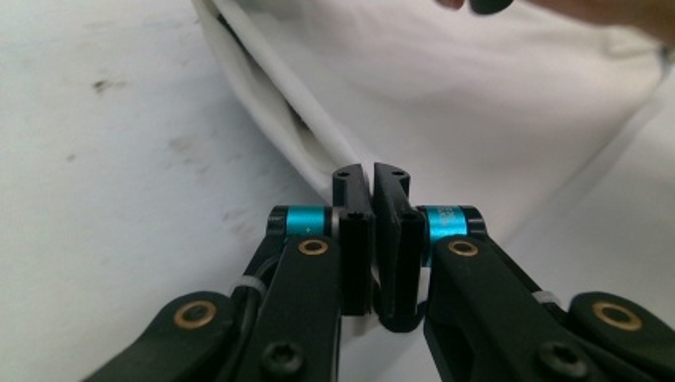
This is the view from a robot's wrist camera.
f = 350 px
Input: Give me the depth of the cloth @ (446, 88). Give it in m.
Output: 0.225
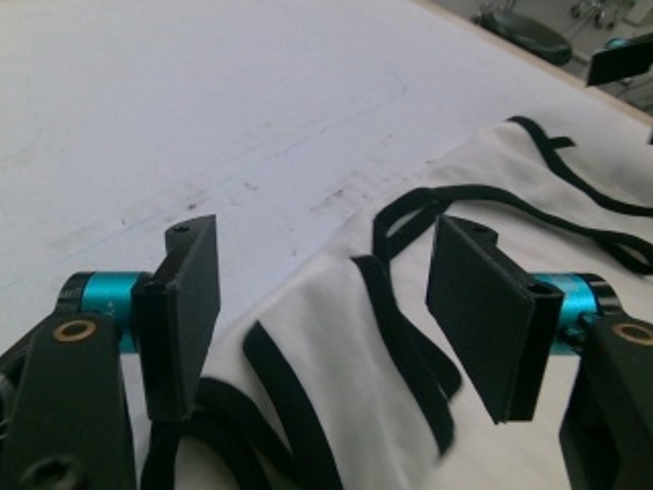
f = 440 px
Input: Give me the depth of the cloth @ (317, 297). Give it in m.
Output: 0.169
